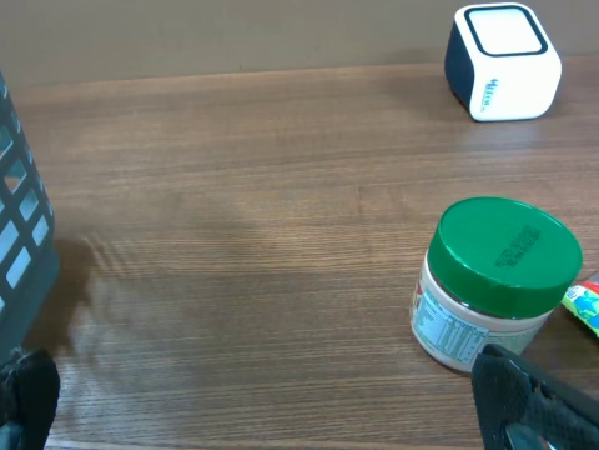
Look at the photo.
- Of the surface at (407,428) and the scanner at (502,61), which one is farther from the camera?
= scanner at (502,61)
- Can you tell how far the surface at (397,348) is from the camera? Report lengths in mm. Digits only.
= 260
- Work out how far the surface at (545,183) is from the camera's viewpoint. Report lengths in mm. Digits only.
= 381
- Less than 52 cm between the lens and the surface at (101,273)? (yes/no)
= yes
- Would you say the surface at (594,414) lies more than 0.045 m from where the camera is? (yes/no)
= yes
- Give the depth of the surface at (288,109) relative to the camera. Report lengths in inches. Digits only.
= 19.6
